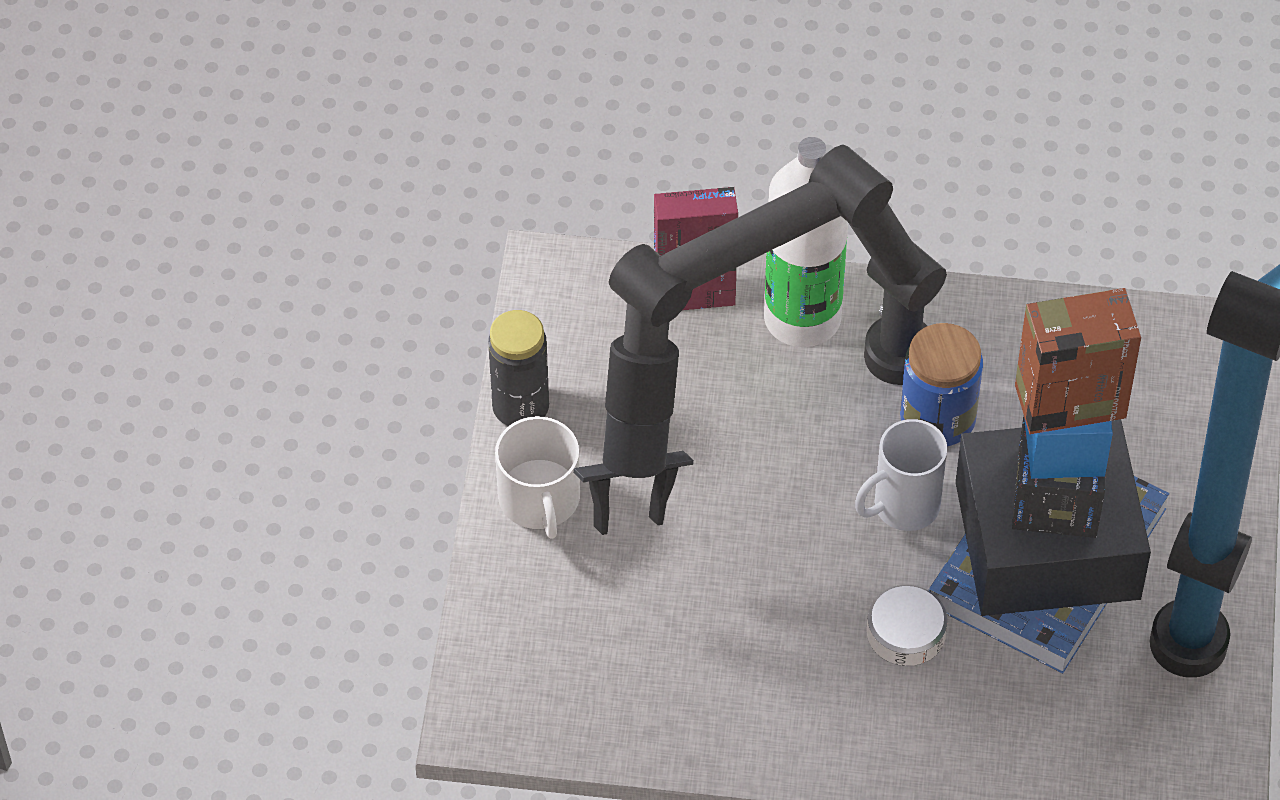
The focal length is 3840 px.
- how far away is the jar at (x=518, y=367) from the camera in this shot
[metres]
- Estimated at 4.16 meters.
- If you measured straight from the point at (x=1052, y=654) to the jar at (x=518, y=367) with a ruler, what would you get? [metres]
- 0.65 meters or so.
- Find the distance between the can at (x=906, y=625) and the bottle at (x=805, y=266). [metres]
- I get 0.41 meters.
